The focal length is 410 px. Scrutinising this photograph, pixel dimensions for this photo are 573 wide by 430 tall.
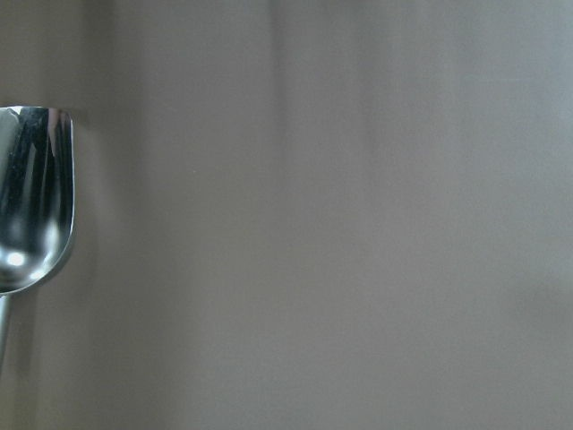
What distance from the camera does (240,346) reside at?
1.112ft

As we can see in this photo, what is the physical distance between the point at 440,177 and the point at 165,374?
0.278 m

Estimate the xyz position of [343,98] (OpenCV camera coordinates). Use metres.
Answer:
(0.046, -0.096, 0.342)

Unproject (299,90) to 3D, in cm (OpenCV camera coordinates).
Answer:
(1.0, -10.1, 34.1)

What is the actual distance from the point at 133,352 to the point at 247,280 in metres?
0.109

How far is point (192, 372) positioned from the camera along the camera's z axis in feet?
1.108

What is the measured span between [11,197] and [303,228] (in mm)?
223

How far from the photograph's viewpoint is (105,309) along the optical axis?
336 mm

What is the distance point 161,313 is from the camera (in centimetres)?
33.7

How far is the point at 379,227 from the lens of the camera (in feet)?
1.125

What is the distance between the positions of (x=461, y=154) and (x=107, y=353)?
0.333 m

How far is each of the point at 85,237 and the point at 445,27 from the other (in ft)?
1.127

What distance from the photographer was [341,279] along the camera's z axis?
1.121 feet

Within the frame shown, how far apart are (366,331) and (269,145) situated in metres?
0.173

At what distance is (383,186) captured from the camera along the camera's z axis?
1.125ft

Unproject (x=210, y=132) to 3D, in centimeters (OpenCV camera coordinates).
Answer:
(-6.3, -6.7, 33.9)

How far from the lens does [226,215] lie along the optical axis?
0.339 metres

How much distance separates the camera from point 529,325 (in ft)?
1.135
